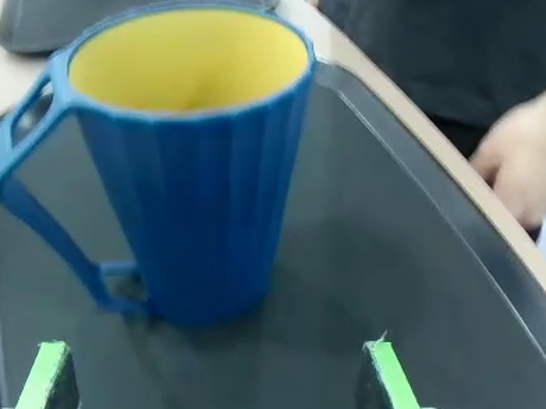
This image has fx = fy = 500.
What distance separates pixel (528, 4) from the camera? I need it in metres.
It's roughly 0.334 metres from the lens.

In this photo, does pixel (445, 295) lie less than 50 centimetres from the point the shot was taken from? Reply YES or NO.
YES.

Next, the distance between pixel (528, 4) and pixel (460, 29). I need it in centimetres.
The distance is about 6.1 centimetres.

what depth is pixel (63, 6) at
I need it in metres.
0.470 metres.

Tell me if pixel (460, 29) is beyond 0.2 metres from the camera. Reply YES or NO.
YES.

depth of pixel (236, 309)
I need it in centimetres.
22.0 centimetres.

